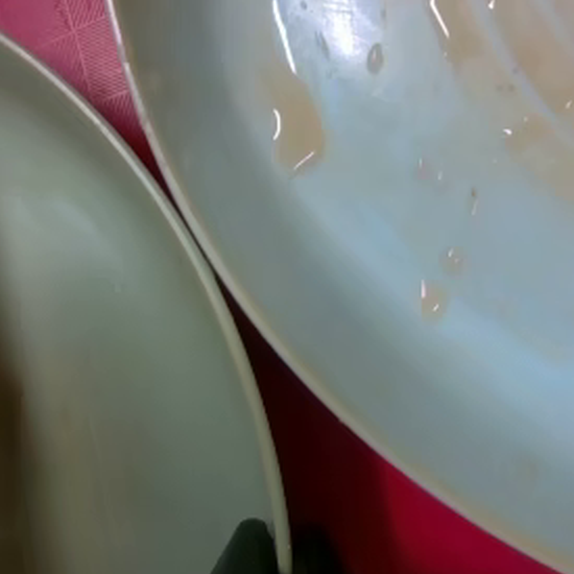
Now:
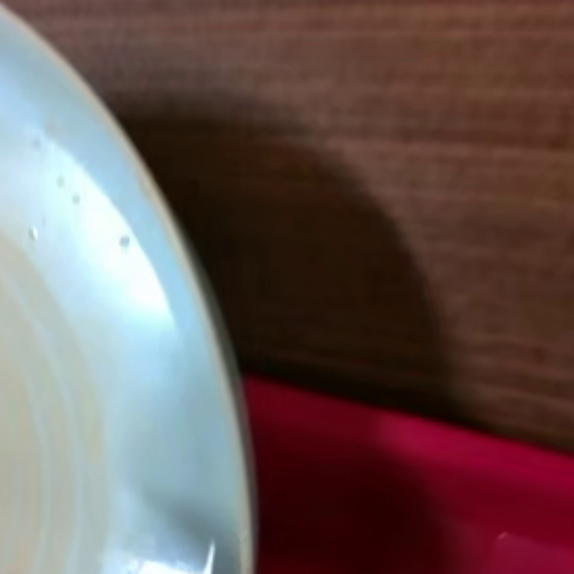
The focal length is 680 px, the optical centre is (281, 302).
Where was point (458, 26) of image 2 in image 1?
out of view
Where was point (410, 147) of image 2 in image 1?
out of view
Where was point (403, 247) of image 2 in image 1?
out of view
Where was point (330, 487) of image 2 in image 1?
out of view
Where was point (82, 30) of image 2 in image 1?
out of view
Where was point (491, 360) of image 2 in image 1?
out of view
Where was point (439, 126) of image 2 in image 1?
out of view
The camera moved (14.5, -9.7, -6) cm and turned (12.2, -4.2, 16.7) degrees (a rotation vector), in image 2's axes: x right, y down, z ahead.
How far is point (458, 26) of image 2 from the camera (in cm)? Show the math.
Same point in image 1: out of view, so can't triangulate
Depth by eye ≈ 12.5 cm
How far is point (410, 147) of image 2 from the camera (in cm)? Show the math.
Same point in image 1: out of view, so can't triangulate
Depth by eye ≈ 12.5 cm
